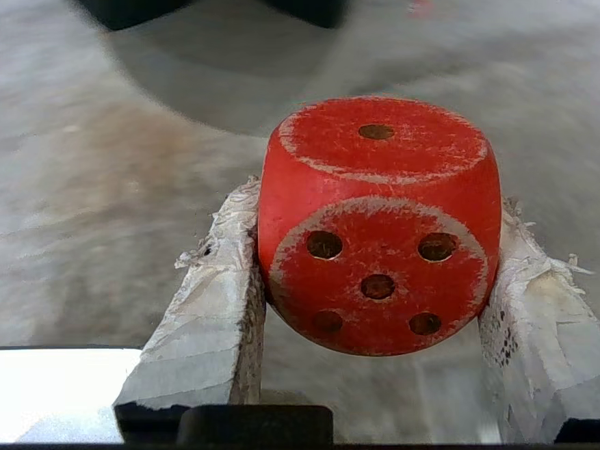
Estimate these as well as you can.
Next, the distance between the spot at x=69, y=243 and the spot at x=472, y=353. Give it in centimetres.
71.7
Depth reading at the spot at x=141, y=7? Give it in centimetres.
100.2
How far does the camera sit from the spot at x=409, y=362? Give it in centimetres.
65.6
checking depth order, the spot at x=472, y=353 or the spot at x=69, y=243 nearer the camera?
spot at x=472, y=353
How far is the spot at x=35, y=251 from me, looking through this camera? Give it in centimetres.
82.6
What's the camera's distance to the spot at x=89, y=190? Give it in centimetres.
86.5
